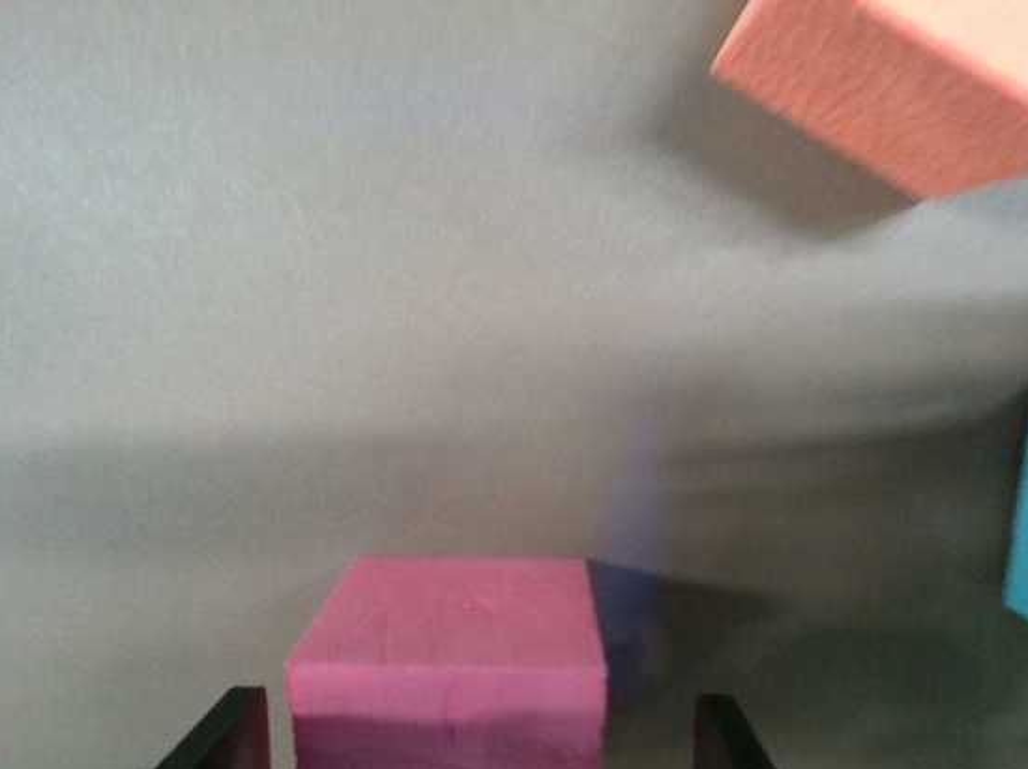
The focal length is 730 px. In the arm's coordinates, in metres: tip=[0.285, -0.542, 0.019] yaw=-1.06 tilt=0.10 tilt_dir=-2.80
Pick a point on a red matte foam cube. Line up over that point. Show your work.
Red matte foam cube: pixel (450, 719)
Going straight down, the gripper lands at: (482, 731)
Offset right in the image ≈ -0.002 m
Offset up in the image ≈ 0.024 m
Image right, in the arm's axes = (cos(yaw), sin(yaw)) = (cos(-1.06), sin(-1.06)) = (0.489, -0.872)
Image up, in the arm's axes = (-sin(yaw), cos(yaw)) = (0.872, 0.489)
Move = offset right × image right + offset up × image up = -0.002 × (0.489, -0.872) + 0.024 × (0.872, 0.489) = (0.020, 0.013) m
Goal = tip + move = (0.285, -0.542) + (0.020, 0.013) = (0.305, -0.529) m
Length of the move = √(0.020² + 0.013²) = 0.024 m
Lined up before the move (within 0.02 m)? 0.024 ≥ 0.02, so no
